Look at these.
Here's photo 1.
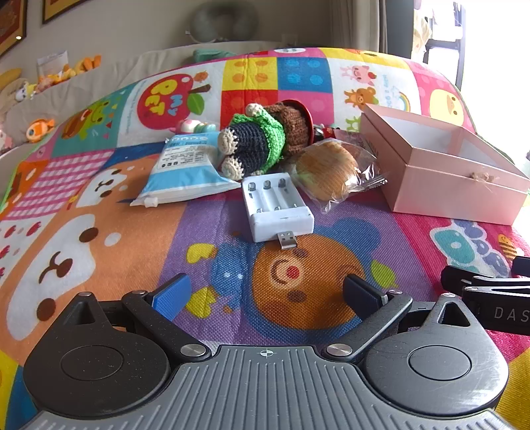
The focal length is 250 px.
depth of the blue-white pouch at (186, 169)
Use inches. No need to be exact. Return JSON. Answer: {"estimate_in": 8}
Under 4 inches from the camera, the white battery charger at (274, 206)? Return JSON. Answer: {"estimate": false}
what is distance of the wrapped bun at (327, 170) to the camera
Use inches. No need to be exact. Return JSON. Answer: {"estimate_in": 8}
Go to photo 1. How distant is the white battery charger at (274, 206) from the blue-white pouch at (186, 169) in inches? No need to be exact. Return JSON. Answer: {"estimate_in": 3}
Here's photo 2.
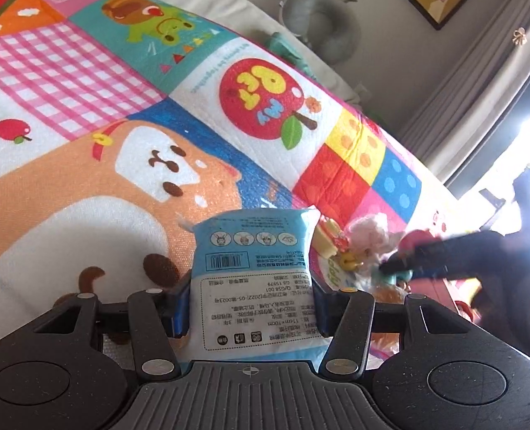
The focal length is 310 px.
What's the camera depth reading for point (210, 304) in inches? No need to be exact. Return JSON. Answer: {"estimate_in": 4}
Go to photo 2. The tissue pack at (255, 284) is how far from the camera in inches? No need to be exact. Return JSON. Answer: {"estimate_in": 4}
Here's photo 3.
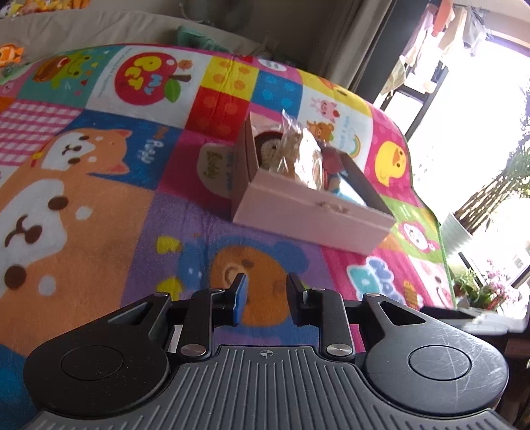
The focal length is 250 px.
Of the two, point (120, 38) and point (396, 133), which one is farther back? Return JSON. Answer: {"estimate": "point (120, 38)"}
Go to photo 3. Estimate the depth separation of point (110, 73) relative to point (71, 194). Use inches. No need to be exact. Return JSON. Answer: {"estimate_in": 6}
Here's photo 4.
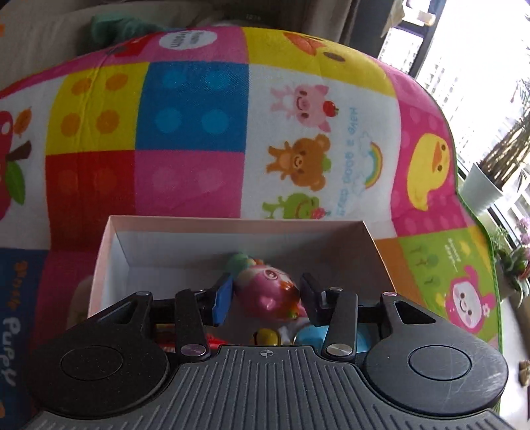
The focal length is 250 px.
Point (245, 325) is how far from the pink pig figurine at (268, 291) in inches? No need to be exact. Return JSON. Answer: {"estimate_in": 3}
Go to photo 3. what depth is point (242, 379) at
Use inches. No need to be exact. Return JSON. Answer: {"estimate_in": 2}
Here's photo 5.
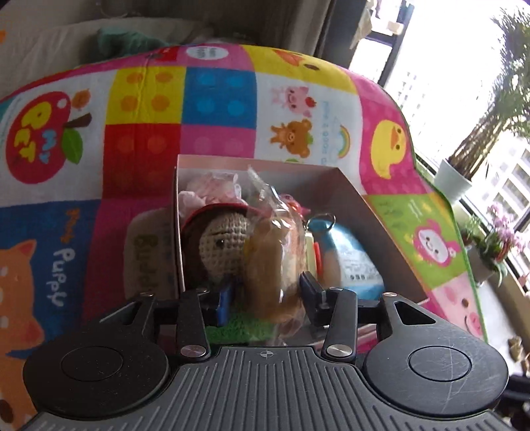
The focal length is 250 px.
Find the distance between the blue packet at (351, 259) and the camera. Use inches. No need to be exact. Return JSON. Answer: {"estimate_in": 8}
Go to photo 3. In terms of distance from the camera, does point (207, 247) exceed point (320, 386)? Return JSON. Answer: {"estimate": true}
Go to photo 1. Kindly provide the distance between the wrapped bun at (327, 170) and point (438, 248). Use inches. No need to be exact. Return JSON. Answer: {"estimate_in": 5}
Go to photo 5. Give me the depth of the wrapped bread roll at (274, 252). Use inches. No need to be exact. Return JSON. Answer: {"estimate_in": 5}
